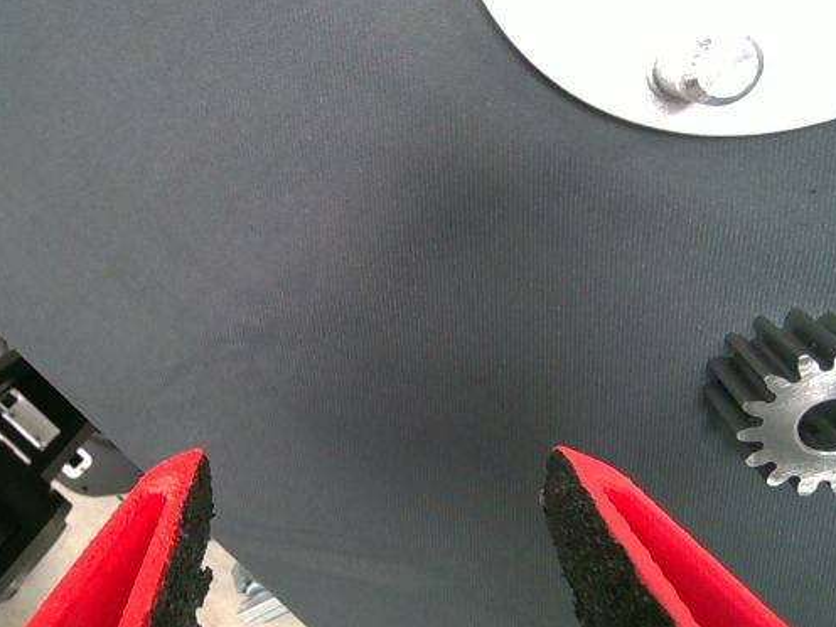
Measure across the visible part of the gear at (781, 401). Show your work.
Physical span ≈ 3.9 cm
Edge pixels: (781, 329), (781, 482)
Apparent span = 482 - 329 = 153 px
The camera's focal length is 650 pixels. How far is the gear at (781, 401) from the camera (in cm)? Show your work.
Depth = focal length · physical span / apparent span = 650 · 3.9 / 153 = 16.6 cm
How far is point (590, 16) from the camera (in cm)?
14.7
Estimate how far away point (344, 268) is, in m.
0.189
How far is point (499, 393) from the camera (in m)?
0.195
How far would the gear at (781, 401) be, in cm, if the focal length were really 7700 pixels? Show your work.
Depth = focal length · physical span / apparent span = 7700 · 3.9 / 153 = 196.3 cm
